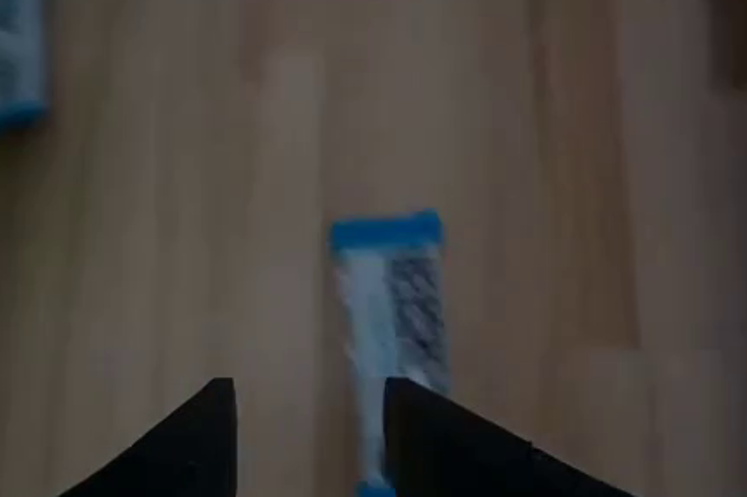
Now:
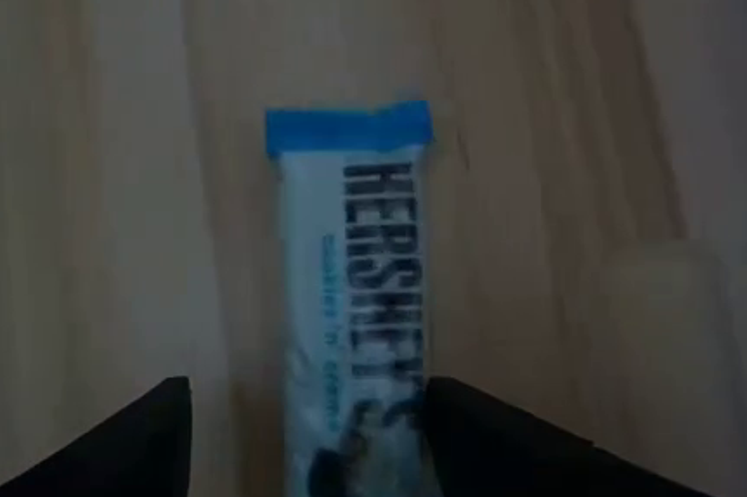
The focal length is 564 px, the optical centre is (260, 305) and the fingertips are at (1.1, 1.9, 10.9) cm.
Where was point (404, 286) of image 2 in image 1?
[433, 335]
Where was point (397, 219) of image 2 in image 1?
[426, 293]
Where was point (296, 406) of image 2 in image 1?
[366, 418]
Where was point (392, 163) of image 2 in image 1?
[417, 258]
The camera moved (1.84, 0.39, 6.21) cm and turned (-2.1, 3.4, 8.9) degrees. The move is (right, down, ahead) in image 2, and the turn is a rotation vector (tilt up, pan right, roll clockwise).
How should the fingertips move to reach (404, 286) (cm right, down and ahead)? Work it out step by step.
Match in image 1: (433, 335)
Lens distortion: small
Without the rotation = (433, 335) rotated by (2.1, -3.4, -8.9) degrees = (398, 290)
Shift in x = 398 − 404 = -6 px, too small to triangulate
Estimated depth ≈ 10.8 cm
Right of the camera = (x − centre x) × depth ÷ focal length = (404 − 260) × 10.8 ÷ 564 = 2.8 cm
Down from the camera = (y − centre y) × depth ÷ focal length = (286 − 305) × 10.8 ÷ 564 = -0.4 cm
From the fingertips = (right, down, depth) − fingertips = (2.8, -0.4, 10.8) − (1.1, 1.9, 10.9) = (1.7, -2.3, -0.1) cm
Between the fingers? no
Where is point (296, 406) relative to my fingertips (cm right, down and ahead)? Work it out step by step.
Match in image 1: (366, 418)
Lens distortion: small
Without the rotation = (366, 418) rotated by (2.1, -3.4, -8.9) degrees = (346, 381)
Shift in x = 346 − 296 = 50 px
Pixels from centre = 346 − 260 = 86 px
Depth = (focal length × move right − pixels from centre × move ahead) ÷ shift = (564 × 1.84 − 86 × 6.21) ÷ 50 = (1037.76 − 534.06) ÷ 50 = 503.7 ÷ 50 = 10.1 cm
Right of the camera = (x − centre x) × depth ÷ focal length = (296 − 260) × 10.1 ÷ 564 = 0.6 cm
Down from the camera = (y − centre y) × depth ÷ focal length = (406 − 305) × 10.1 ÷ 564 = 1.8 cm
From the fingertips = (right, down, depth) − fingertips = (0.6, 1.8, 10.1) − (1.1, 1.9, 10.9) = (-0.5, -0.1, -0.8) cm
Between the fingers? yes
